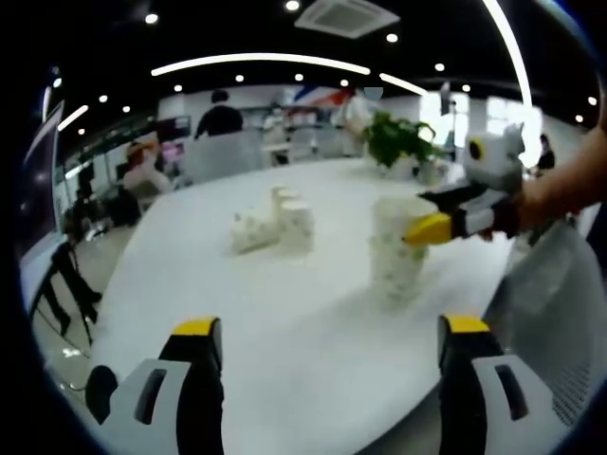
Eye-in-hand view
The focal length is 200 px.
What depth does the camera see the spot at pixel (297,154) at? Roughly is fine.
Answer:
283 cm.
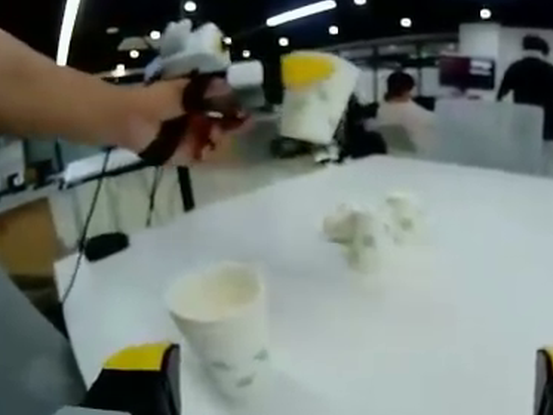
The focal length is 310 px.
What depth does the camera see the upright paper cup at (223,325) at? Roughly is fine.
Answer:
18 cm.
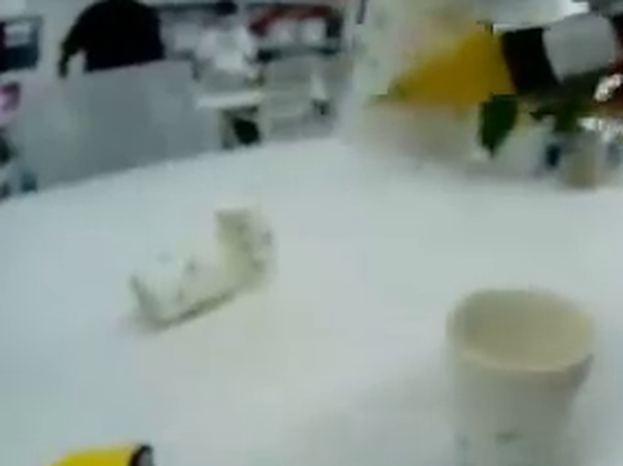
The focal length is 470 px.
What depth does the camera see the spot at pixel (172,89) at? Roughly is fine.
Answer:
116 cm.
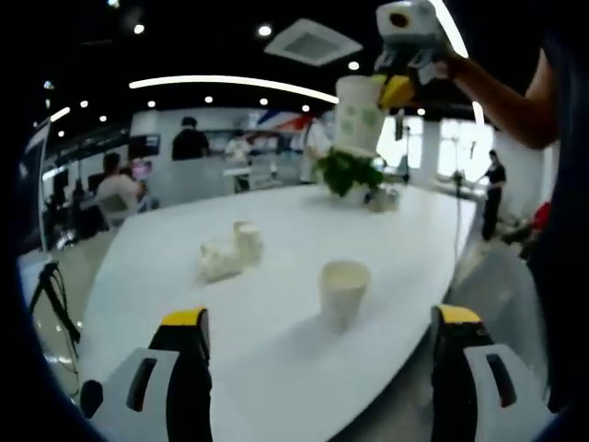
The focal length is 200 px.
What depth does the camera see the paper cup at (360,114) at? Roughly is fine.
Answer:
18 cm.
